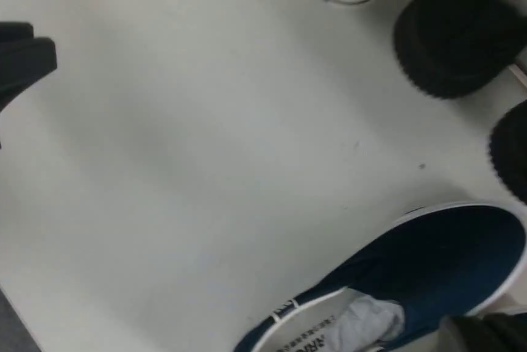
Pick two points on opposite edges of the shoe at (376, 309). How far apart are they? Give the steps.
Physical span ~ 7.9 cm
Opposite edges: (349, 259), (397, 347)
Span in pixels = sqrt((397 - 349)**2 + (347 - 259)**2) = 100 px
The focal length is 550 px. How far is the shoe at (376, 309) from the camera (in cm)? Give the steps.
Depth = focal length * physical span / span in pixels = 550 * 7.9 / 100 = 43.5 cm
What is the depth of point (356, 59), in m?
0.51
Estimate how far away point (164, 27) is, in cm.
50.9
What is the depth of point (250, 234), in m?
0.47
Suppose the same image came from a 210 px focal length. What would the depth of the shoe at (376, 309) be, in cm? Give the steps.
Depth = focal length * physical span / span in pixels = 210 * 7.9 / 100 = 16.6 cm
